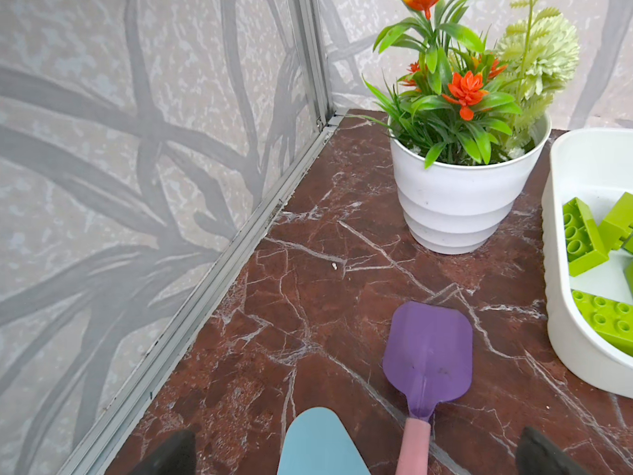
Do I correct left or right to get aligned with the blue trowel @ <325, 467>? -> left
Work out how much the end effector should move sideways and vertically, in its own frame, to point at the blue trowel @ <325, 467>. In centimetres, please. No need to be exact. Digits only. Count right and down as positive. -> -2, 12
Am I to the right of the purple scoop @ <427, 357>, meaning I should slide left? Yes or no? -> no
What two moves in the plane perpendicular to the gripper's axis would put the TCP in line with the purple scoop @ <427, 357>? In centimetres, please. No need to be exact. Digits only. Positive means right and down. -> 6, 8
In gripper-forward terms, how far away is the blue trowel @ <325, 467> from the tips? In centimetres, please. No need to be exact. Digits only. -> 8
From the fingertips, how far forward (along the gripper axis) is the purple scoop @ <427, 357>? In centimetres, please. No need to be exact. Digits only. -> 13
